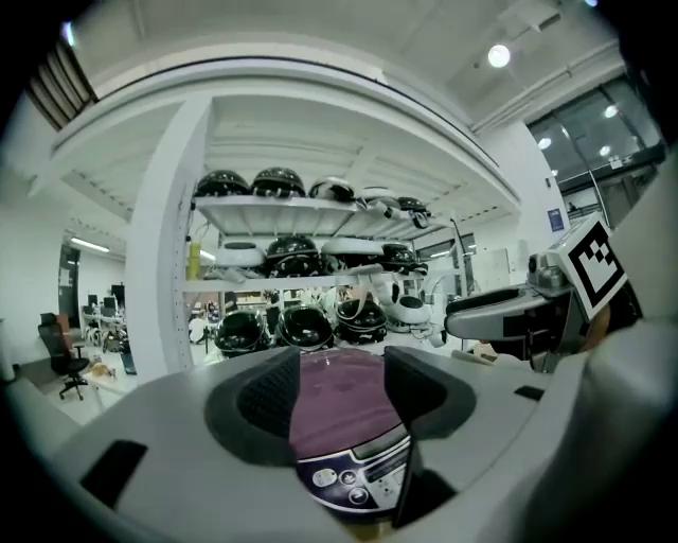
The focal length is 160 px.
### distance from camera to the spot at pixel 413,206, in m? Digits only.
1.11

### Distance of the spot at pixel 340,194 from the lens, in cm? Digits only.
83

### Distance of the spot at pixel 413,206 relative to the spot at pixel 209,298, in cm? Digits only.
386

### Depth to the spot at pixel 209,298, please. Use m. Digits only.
2.77

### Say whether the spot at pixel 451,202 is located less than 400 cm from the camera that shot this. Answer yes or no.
Yes.

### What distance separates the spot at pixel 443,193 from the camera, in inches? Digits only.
98

